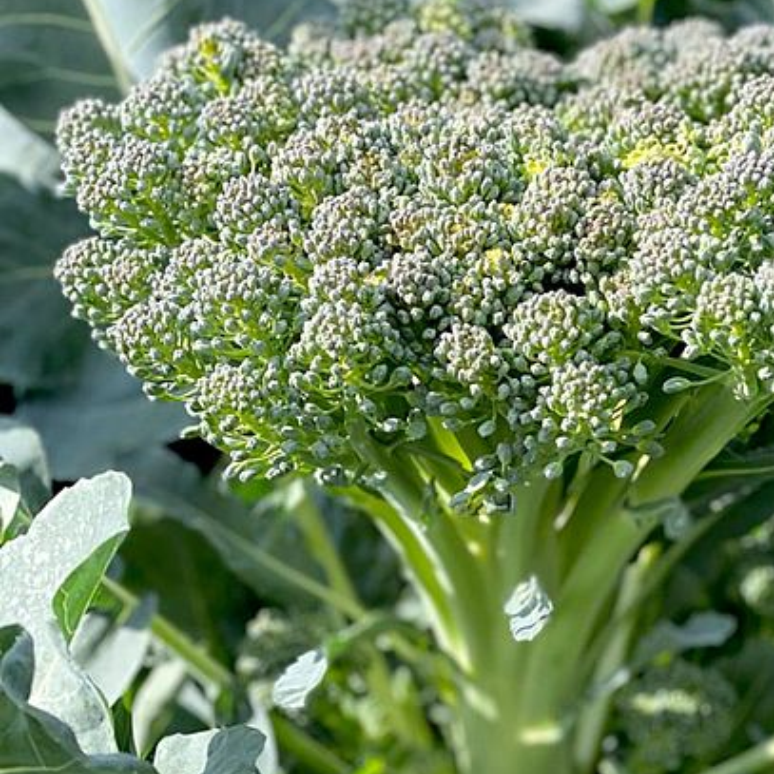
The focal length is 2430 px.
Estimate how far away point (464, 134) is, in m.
0.414
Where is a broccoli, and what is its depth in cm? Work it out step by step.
Location: (506, 324)
Edge pixels: (217, 27), (719, 735)
Size in pixels = sqrt((719 - 217)**2 + (735 - 27)**2) = 868 px
Actual size ~ 14.6 cm
Distance from the camera = focal length * actual size / size in pixels = 2430 * 14.6 / 868 = 40.9 cm
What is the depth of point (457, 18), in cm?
47.4
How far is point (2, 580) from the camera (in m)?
0.398
